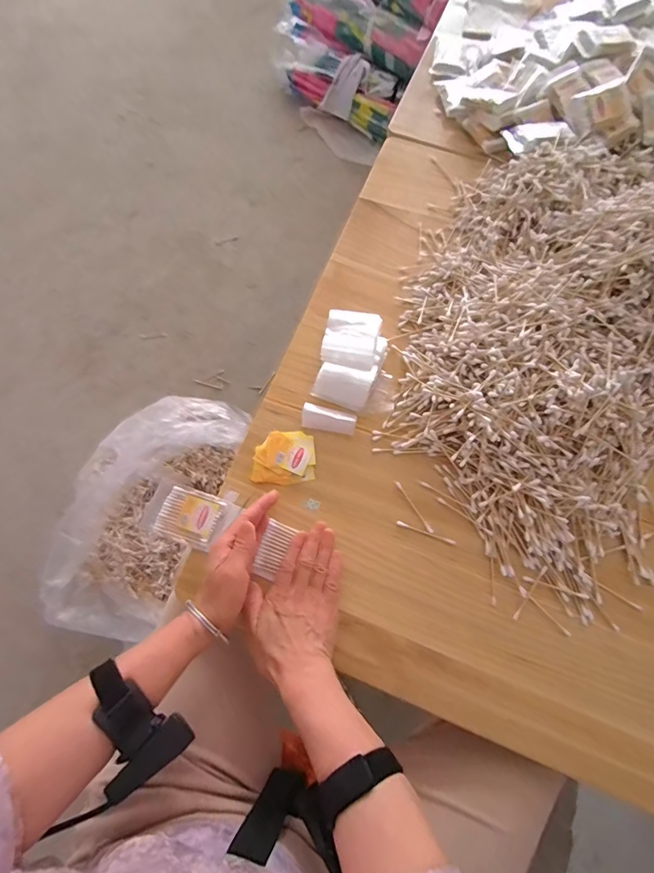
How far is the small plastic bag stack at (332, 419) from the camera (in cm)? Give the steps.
Edge pixels: (301, 414), (355, 427)
Real span ≈ 6.9 cm
Apparent span = sqrt((355 - 301)^2 + (427 - 414)^2) = 56 px
Focal length ≈ 400 px
Depth = focal length * real span / apparent span = 400 * 6.9 / 56 = 49.3 cm
